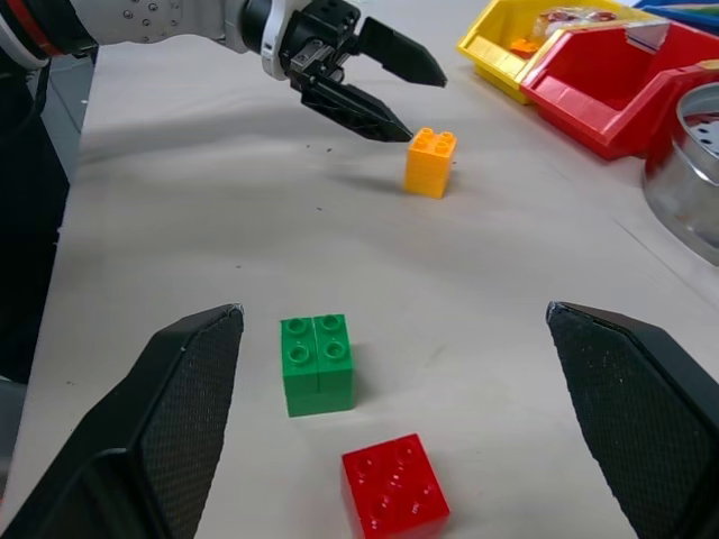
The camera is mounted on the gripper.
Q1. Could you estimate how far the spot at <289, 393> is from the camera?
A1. 202mm

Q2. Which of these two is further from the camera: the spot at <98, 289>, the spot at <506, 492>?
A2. the spot at <98, 289>

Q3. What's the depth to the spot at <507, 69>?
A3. 469mm

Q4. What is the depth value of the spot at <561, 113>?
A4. 420mm

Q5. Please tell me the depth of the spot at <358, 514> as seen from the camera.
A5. 157mm

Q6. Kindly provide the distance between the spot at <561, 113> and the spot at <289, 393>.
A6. 373mm

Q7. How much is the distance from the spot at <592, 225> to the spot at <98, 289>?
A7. 347mm

